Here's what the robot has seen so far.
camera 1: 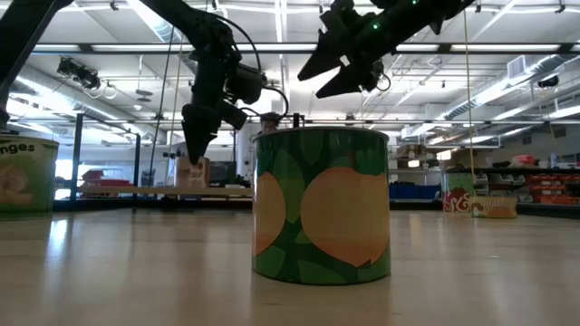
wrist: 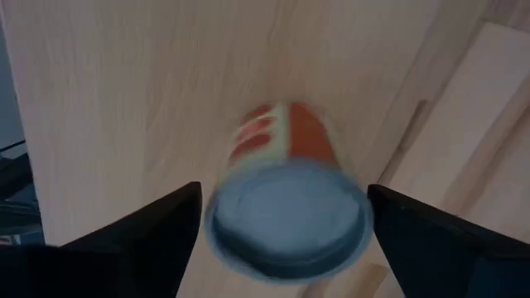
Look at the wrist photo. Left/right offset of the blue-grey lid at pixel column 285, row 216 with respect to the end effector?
Left: 3 millimeters

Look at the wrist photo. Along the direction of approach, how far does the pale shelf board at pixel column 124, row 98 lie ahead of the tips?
50 millimeters

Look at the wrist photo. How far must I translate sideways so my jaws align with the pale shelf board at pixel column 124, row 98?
Left: 88 millimeters

